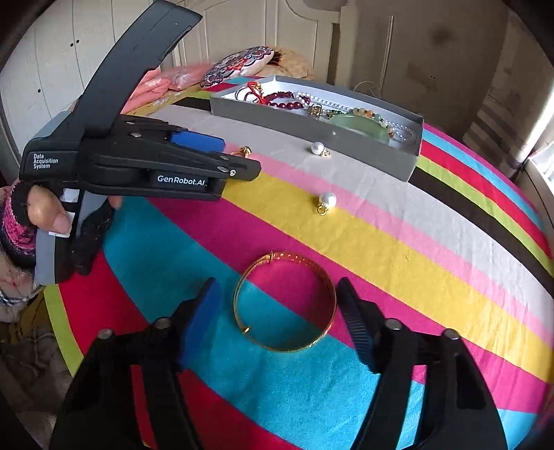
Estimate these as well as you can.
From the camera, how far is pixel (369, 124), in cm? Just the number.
22.9
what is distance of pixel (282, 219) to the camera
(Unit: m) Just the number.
0.159
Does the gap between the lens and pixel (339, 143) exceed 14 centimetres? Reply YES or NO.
YES
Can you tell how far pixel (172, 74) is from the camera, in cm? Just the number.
105.6
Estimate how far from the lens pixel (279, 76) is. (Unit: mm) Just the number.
345
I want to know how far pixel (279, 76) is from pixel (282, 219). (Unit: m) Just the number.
0.348
